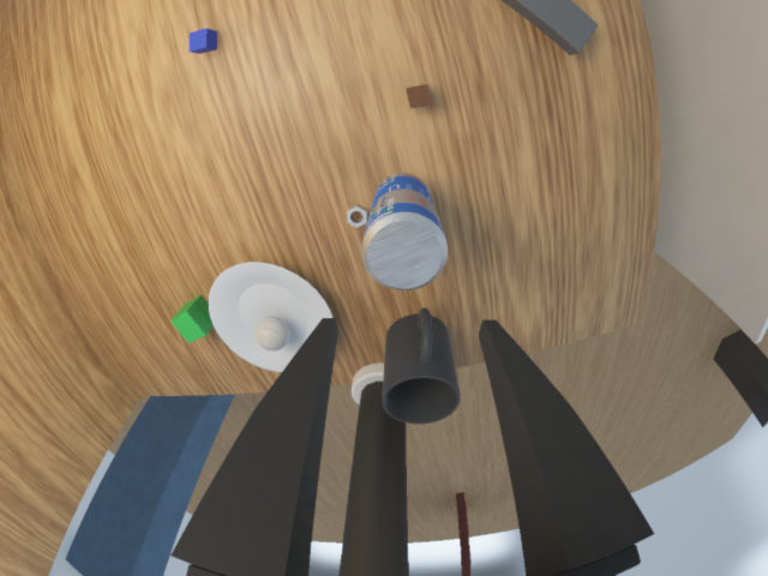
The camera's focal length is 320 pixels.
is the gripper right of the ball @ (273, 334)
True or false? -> True
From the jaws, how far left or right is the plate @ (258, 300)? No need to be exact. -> 165 mm left
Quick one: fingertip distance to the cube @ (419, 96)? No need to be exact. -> 213 mm
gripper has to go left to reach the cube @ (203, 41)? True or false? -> True
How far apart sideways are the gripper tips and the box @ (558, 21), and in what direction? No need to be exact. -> 143 mm right
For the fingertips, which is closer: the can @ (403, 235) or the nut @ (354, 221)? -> The can
